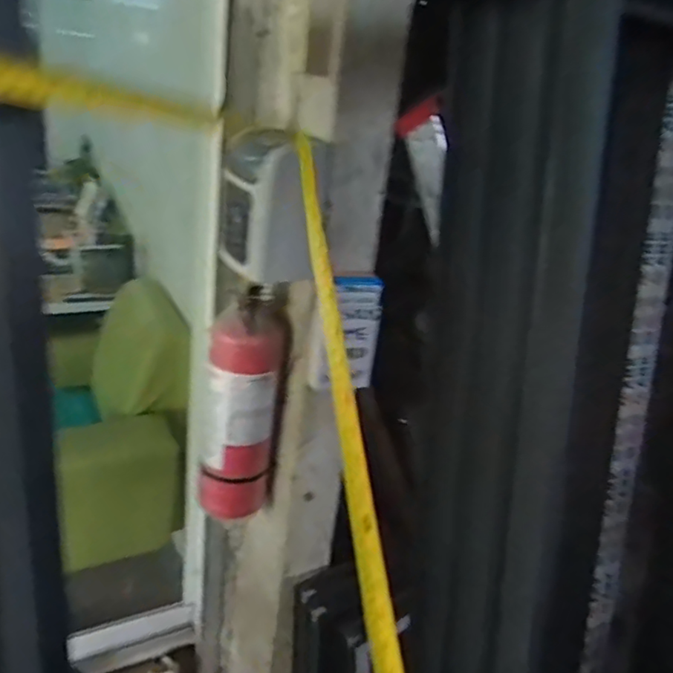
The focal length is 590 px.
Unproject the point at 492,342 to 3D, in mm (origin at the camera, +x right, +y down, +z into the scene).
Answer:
(176, 6, 667)

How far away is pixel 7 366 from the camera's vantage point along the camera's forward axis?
0.387 metres

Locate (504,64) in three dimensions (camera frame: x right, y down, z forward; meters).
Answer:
(0.166, -0.268, 0.584)

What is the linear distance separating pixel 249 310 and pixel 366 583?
64.6 centimetres

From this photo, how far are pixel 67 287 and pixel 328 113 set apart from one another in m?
1.525

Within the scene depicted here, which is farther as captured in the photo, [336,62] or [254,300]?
[254,300]

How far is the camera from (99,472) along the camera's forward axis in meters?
1.714

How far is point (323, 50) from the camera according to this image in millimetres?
871

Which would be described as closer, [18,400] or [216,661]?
[18,400]

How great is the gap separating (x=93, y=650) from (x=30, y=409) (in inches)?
63.72

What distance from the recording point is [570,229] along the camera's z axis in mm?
566

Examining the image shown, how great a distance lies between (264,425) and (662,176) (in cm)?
76.8

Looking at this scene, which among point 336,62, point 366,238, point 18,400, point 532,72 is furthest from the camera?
point 366,238

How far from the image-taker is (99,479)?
5.647 feet

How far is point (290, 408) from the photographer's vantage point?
43.50 inches

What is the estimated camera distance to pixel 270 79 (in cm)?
105.5

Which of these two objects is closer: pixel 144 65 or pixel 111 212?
pixel 144 65

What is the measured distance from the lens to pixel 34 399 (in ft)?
1.334

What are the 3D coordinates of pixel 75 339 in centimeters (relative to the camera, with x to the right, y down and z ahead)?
(-93.4, 0.9, 212.0)

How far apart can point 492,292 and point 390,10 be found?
0.462 metres

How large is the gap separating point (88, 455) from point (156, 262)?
0.693 meters

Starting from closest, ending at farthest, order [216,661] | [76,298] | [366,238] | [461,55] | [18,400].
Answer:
[18,400] < [461,55] < [366,238] < [216,661] < [76,298]

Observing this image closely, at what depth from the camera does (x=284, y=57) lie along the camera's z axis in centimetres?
100.8
